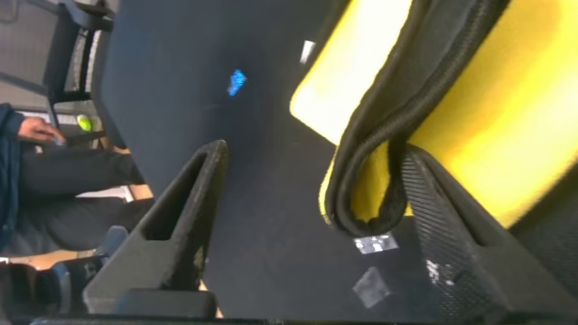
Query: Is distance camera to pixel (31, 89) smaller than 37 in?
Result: Nope
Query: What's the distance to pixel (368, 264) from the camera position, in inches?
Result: ~8.4 in
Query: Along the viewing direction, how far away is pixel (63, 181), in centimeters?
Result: ~98.2 cm
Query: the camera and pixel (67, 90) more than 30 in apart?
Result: Yep
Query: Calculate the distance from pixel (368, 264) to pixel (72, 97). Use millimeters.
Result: ~1661 mm
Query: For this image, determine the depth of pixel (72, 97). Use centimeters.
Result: ~140.0 cm
